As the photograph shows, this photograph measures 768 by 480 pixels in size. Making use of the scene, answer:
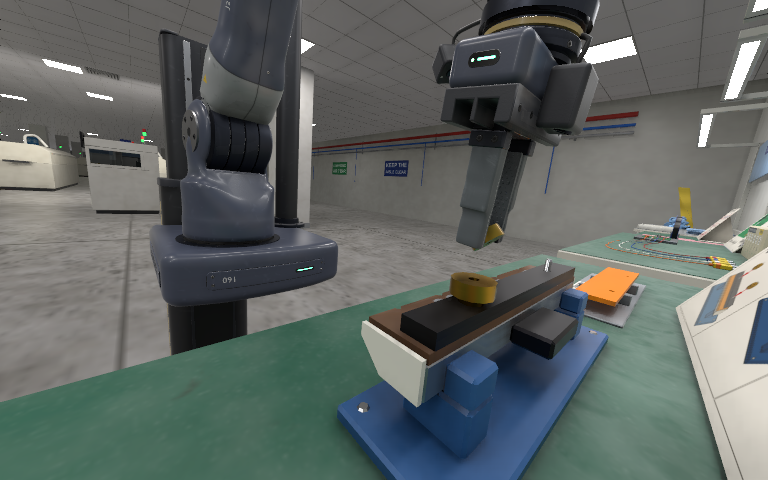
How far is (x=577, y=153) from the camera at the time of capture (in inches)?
243.02

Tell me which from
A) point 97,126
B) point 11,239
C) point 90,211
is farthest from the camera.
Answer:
point 97,126

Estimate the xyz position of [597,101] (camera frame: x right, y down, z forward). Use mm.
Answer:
(4567, -2963, 5810)

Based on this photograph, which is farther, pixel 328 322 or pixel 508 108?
pixel 328 322

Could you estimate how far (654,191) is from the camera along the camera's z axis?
5293mm

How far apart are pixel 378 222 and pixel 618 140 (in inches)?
228.36

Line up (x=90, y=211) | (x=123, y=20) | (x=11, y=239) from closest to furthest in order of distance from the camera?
(x=11, y=239) < (x=123, y=20) < (x=90, y=211)

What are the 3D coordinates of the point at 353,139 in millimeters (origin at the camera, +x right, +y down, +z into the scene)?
(-1392, -4588, 12397)

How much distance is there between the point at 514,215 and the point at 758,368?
25.735 feet

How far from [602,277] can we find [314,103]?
8.565 meters

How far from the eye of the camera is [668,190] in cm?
515.2

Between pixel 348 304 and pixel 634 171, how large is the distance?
652.4 cm

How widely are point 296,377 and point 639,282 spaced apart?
671mm

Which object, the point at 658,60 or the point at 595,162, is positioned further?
the point at 595,162

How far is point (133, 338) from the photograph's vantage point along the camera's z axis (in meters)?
1.610

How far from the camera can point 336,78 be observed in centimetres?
575.5

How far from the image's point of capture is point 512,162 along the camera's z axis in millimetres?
216

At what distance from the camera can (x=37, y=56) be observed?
5.933 m

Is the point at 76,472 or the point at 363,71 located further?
the point at 363,71

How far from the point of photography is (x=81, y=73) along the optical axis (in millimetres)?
6769

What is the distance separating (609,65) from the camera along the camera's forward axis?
4300mm

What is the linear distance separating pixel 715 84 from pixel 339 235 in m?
7.075

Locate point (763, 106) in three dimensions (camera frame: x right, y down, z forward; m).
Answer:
(3.150, -1.108, 2.254)
